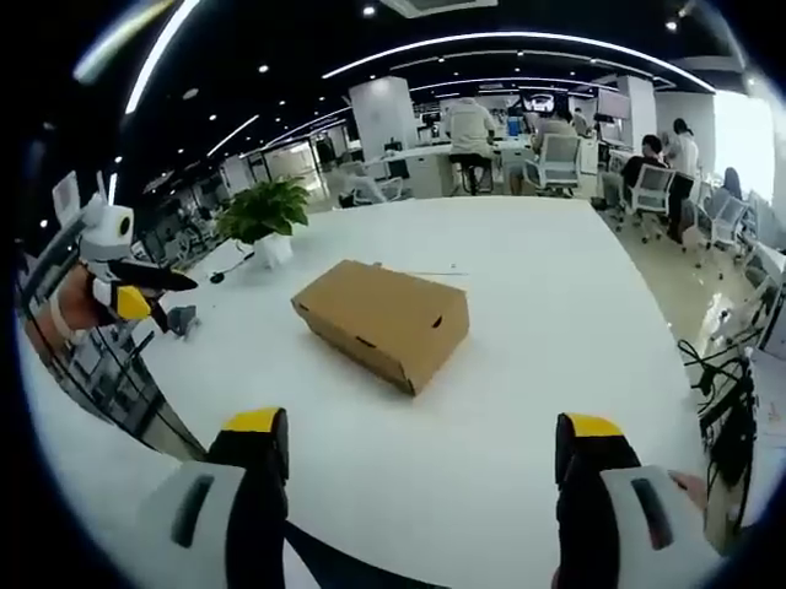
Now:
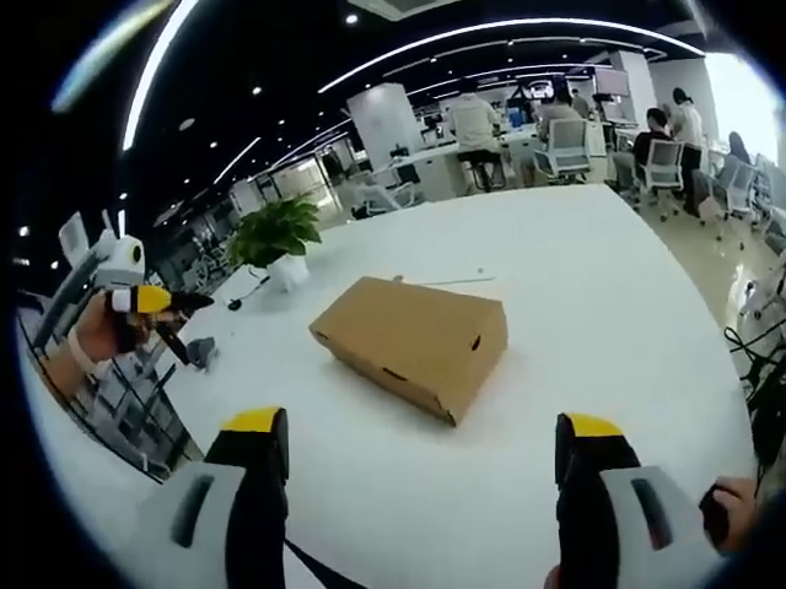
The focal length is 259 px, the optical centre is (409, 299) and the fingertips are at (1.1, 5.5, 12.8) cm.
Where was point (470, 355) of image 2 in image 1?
[432, 332]
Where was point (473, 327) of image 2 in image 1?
[437, 309]
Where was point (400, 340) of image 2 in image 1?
[374, 314]
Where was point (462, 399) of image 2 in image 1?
[423, 371]
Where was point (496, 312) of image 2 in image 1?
[460, 299]
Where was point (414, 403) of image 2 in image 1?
[379, 373]
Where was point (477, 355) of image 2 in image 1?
[438, 333]
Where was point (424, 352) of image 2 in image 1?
[393, 326]
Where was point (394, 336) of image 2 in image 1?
[369, 311]
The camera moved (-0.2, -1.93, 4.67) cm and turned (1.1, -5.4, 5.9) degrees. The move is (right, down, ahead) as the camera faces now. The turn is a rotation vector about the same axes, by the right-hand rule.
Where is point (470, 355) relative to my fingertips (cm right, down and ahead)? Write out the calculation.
In image 1: (432, 332)
Lens distortion: too large to triangulate
Depth ≈ 28.4 cm
Right of the camera ≈ 6.9 cm
Down from the camera ≈ 6.3 cm
Offset = (right, down, depth) − fingertips = (6.9, 6.3, 28.4) − (1.1, 5.5, 12.8) = (5.8, 0.8, 15.6) cm
If I closed now, would that point be between the fingertips? no
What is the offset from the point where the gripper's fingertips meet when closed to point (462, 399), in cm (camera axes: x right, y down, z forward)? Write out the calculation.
In image 1: (423, 371)
Lens distortion: too large to triangulate
Depth ≈ 29.1 cm
Right of the camera ≈ 6.4 cm
Down from the camera ≈ 12.0 cm
Offset = (right, down, depth) − fingertips = (6.4, 12.0, 29.1) − (1.1, 5.5, 12.8) = (5.3, 6.5, 16.3) cm
If I closed now, would that point be between the fingertips? no
